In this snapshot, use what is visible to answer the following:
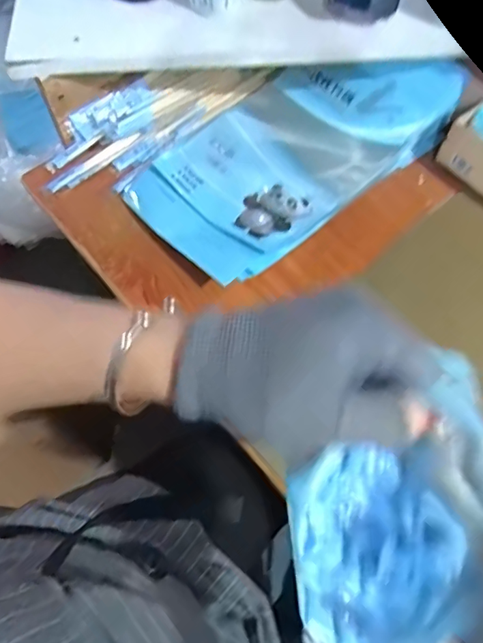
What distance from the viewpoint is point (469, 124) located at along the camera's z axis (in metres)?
0.59

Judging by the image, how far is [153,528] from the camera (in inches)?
18.08

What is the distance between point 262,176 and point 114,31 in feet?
0.77

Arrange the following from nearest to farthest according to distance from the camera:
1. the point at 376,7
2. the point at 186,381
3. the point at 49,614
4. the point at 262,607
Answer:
the point at 186,381 < the point at 49,614 < the point at 262,607 < the point at 376,7

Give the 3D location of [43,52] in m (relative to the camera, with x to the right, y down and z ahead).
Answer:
(-0.222, -0.301, 0.549)

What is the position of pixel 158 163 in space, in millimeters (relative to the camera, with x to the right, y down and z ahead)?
(-101, -193, 595)

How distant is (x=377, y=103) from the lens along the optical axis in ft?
2.04

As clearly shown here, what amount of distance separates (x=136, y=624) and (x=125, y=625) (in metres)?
0.01

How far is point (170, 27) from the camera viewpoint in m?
0.58

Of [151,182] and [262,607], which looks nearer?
[262,607]

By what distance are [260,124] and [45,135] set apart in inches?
16.35

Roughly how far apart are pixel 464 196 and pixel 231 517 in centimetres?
47.0

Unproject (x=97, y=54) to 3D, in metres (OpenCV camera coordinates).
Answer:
(-0.166, -0.307, 0.564)

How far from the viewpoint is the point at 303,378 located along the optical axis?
0.20m

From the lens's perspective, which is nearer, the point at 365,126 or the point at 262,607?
the point at 262,607

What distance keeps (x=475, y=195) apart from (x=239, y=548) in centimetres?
49.5

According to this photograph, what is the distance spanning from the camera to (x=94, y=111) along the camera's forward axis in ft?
2.02

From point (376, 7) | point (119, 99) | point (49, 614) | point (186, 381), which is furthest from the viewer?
point (119, 99)

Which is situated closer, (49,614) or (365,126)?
(49,614)

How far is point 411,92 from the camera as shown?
2.010 feet

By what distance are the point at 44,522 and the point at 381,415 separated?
14.73 inches

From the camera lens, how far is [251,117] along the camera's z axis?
631mm

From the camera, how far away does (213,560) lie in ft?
1.46
